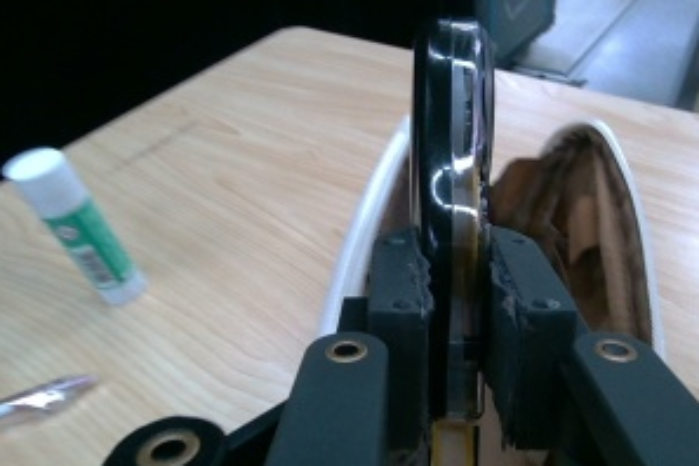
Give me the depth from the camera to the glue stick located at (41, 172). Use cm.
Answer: 24.3 centimeters
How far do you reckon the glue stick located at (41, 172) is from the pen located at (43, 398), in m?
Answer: 0.116 meters
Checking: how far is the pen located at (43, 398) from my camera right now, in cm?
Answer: 26.0 centimeters
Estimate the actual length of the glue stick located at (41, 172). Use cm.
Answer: 9.6 centimeters
